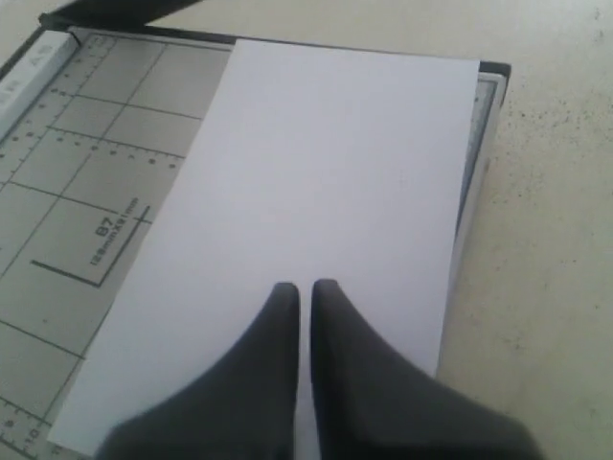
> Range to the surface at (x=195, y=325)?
Roughly 5.9 inches
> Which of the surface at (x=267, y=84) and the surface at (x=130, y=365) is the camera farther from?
The surface at (x=267, y=84)
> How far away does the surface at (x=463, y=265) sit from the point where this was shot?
Roughly 7.1 inches
